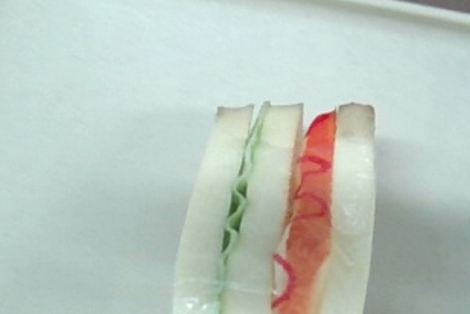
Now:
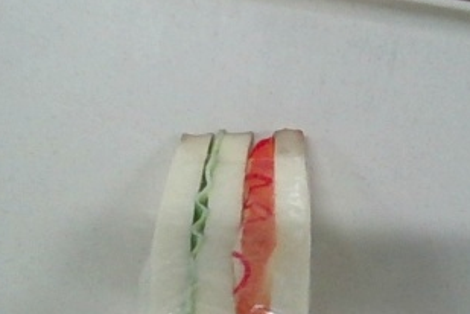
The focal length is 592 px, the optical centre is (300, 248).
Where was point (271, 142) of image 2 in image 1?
moved
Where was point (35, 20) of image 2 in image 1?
[219, 54]
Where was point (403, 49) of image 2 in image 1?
out of view
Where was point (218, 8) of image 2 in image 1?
[394, 46]
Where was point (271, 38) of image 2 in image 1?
[443, 77]
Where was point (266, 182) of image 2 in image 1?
moved
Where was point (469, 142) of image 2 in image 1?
out of view
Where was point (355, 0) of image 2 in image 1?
out of view
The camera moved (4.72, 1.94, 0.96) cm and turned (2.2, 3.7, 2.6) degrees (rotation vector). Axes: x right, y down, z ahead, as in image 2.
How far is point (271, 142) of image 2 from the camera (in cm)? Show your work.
Match in image 1: it moved, so can't triangulate
Depth by eye ≈ 21.1 cm
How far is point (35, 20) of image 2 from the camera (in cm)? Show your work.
Match in image 1: (219, 54)
Lens distortion: small
Without the rotation = (219, 54) rotated by (-2.2, -3.7, -2.6) degrees = (173, 82)
Parallax in x = 173 - 35 = 138 px
Pixels from centre = 173 - 300 = -127 px
Depth = (focal length × move right - pixels from centre × move ahead) / parallax = (592 × 4.72 - (-127) × 0.96) / 138 = (2794.24 - (-121.92)) / 138 = 2916.16 / 138 = 21.1 cm
